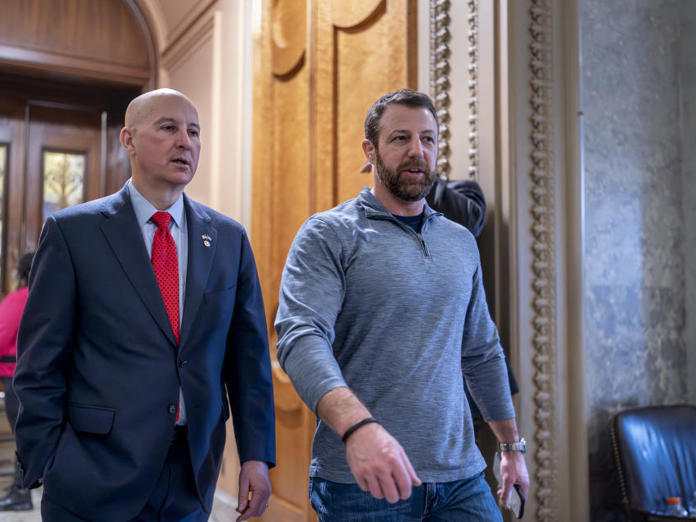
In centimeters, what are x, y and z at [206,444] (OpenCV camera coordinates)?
(-33, 42, 160)

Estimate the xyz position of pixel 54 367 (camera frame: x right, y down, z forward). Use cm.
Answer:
(-63, 23, 152)

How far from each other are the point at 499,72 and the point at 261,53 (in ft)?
6.59

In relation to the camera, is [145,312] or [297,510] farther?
[297,510]

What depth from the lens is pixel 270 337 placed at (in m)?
3.89

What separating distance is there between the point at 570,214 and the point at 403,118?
3.66ft

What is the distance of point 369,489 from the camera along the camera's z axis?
3.73ft

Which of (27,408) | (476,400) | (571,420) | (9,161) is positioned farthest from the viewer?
(9,161)

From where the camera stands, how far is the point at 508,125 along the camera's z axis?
237 cm

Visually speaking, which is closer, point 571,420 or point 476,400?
point 476,400

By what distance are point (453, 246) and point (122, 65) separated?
4.48 m

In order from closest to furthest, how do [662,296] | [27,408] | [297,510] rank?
[27,408], [662,296], [297,510]

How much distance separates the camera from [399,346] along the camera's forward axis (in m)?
1.53

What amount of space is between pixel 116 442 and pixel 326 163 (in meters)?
2.13

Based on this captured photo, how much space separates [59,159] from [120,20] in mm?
1275

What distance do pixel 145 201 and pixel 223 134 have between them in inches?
115

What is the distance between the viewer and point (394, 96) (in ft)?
5.52

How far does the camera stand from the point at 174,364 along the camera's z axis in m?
1.57

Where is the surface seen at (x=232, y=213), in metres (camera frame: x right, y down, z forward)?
(-0.72, -0.30, 4.35)

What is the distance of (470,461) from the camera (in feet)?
5.18

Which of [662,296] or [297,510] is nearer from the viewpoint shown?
[662,296]

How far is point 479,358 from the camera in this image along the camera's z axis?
1828 millimetres

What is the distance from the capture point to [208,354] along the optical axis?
1632mm
